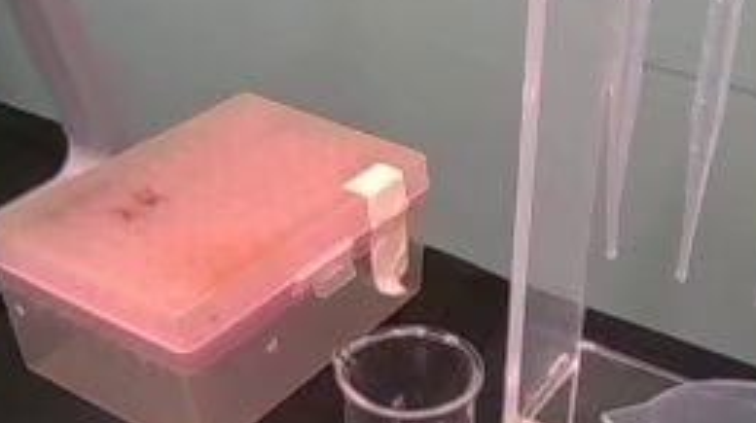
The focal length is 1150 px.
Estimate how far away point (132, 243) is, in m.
0.336
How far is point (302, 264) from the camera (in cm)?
34.4
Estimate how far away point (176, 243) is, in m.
0.337
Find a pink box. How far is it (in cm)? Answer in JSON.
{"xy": [191, 272], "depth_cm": 32.7}
